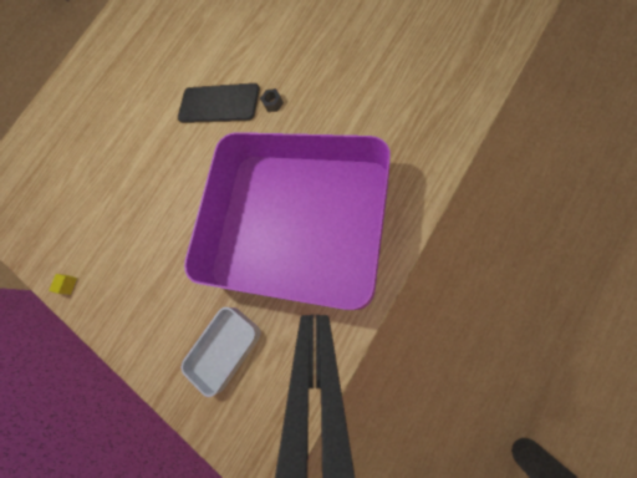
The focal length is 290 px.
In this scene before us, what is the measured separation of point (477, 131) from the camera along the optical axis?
407 mm

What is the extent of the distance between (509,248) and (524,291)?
0.513ft

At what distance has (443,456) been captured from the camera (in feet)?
3.047

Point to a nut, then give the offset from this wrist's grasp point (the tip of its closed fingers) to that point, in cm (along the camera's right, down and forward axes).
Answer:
(269, 98), offset (-8.2, -27.9, 34.8)

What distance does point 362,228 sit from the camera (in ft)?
1.327

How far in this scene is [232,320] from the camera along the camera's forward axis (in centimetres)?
41.2

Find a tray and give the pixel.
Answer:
[220,351]

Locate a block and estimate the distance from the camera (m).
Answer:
[62, 284], 0.470 m

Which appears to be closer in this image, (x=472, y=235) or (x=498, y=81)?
(x=498, y=81)

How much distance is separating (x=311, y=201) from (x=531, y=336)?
96.8 cm

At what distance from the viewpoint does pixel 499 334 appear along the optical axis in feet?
3.211

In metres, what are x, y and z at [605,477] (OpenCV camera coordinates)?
(0.830, 0.690, 0.836)

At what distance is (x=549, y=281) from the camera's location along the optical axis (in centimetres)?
98.5

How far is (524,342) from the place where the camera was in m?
0.958

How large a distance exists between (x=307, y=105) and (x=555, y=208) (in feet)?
3.411

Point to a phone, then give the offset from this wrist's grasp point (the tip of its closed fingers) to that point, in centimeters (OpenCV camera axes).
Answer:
(219, 103), offset (-17.3, -27.8, 36.5)

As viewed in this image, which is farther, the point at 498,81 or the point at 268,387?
the point at 498,81

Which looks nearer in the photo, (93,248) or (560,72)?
(93,248)

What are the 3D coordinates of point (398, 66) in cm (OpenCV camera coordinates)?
(12.8, -27.5, 46.0)

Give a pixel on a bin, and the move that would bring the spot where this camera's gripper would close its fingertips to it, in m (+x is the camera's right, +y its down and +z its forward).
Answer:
[292,217], offset (-0.036, -0.072, 0.287)

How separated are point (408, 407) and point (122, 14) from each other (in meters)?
1.351

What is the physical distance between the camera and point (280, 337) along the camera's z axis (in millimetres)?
394
